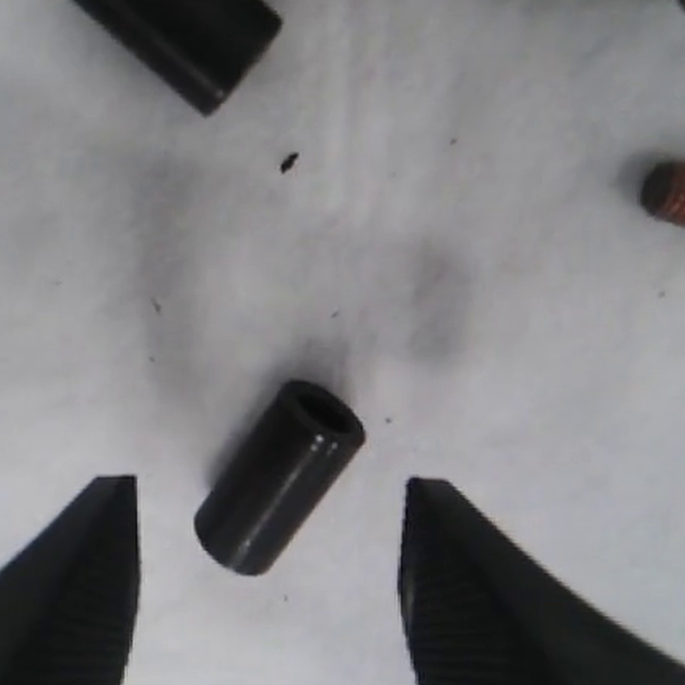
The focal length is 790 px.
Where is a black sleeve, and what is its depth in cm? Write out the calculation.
Pixel: (280, 476)
Edges: (216, 561), (336, 396)
Size in pixels = √((336 - 216)² + (561 - 396)²) = 204 px
True size ≈ 3.8 cm
Depth = focal length × true size / size in pixels = 790 × 3.8 / 204 = 14.7 cm
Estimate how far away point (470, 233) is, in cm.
13.8
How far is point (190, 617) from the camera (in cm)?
17.4
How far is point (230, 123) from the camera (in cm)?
13.1
